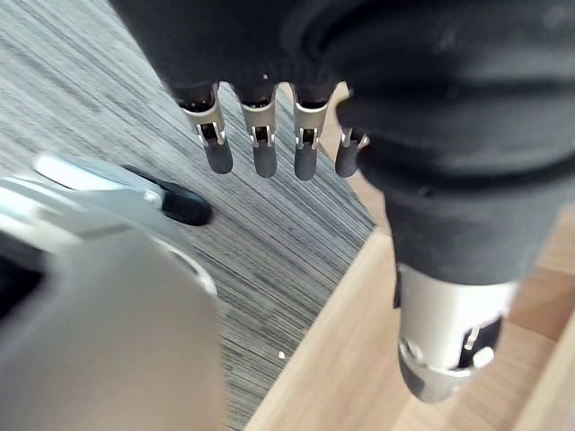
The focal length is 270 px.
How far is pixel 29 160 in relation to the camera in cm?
47.7

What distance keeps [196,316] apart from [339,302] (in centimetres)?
57.6

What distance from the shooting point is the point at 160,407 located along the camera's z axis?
0.112 m

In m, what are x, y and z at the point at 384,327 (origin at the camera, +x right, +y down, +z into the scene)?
(0.234, 0.277, 0.724)

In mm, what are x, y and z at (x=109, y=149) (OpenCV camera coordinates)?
(-356, -140, 520)

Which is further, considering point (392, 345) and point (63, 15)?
point (392, 345)

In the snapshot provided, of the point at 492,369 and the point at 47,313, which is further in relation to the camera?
the point at 492,369

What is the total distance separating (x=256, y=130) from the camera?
0.155 metres

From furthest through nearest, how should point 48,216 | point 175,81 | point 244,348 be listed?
point 244,348 → point 48,216 → point 175,81

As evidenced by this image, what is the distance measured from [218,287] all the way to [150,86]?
437 millimetres

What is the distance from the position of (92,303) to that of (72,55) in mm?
587

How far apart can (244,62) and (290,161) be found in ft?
1.954

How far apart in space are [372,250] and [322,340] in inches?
10.29

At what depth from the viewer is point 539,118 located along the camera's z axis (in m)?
0.039

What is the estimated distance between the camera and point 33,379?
88 mm

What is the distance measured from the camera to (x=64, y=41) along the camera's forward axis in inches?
18.79

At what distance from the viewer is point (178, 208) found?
552 mm

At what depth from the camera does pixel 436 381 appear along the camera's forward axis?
0.231ft

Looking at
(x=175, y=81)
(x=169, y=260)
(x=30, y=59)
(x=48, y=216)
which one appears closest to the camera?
(x=175, y=81)

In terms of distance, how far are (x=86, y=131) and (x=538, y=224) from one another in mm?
649

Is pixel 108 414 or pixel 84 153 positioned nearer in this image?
pixel 108 414

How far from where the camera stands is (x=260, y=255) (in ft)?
2.135

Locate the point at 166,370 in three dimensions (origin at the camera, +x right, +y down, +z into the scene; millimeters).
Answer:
(-58, 67, 123)
